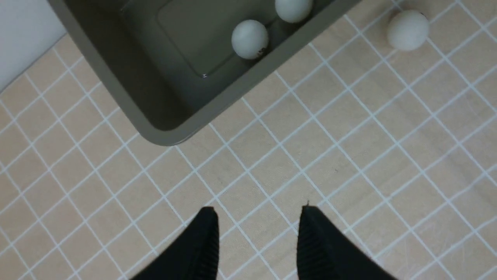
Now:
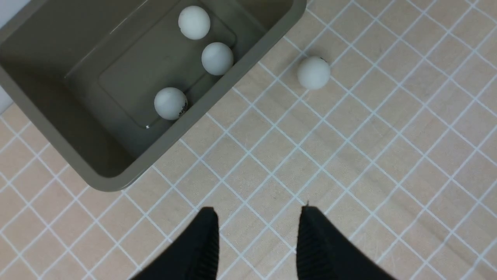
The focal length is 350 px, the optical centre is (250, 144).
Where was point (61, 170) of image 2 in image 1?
[112, 112]
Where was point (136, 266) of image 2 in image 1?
[181, 223]
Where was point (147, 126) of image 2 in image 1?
[204, 75]
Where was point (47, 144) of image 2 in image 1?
[98, 83]
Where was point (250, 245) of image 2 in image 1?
hidden
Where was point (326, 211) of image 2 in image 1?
[393, 193]
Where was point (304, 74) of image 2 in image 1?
[395, 31]
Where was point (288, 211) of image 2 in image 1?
[350, 187]
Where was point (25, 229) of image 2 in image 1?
[73, 169]
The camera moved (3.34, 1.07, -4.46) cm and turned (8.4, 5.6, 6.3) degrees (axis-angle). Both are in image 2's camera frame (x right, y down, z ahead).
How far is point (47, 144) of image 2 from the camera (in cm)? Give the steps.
Same point in image 1: (98, 83)
Lens distortion: small
Corrected for the turn = (98, 83) rotated by (-8.4, -5.6, -6.3) degrees = (54, 153)
Shift in y = 153 − 144 = 9 px, too small to triangulate
Depth ≈ 46.0 cm
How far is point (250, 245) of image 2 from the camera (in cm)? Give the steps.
Same point in image 1: hidden, so can't triangulate
Depth ≈ 42.2 cm
